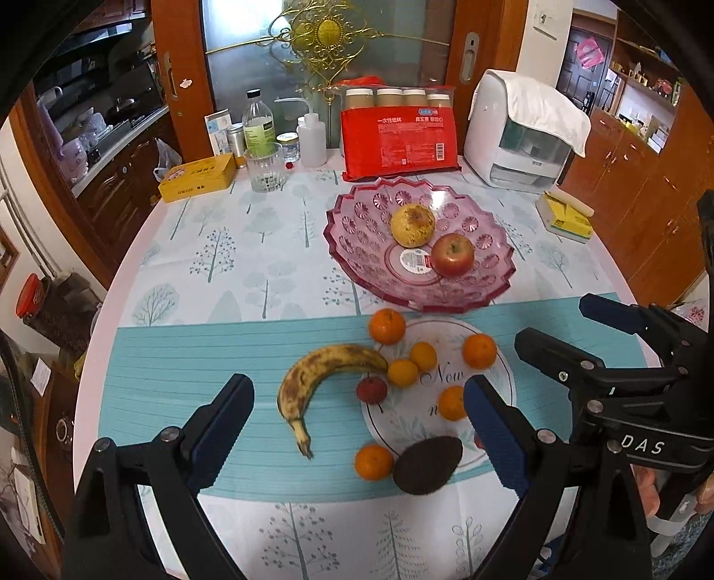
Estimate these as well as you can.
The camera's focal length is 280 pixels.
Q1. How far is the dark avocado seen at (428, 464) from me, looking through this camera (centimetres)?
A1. 21.9 cm or so.

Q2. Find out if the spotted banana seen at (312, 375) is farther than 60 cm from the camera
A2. Nope.

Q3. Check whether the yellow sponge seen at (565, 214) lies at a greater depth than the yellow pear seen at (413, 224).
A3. Yep.

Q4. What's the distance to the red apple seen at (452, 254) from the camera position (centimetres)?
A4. About 35.6 cm from the camera.

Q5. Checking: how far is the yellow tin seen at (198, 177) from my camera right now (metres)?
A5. Around 0.500 m.

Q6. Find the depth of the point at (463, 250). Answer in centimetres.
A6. 35.5 cm.

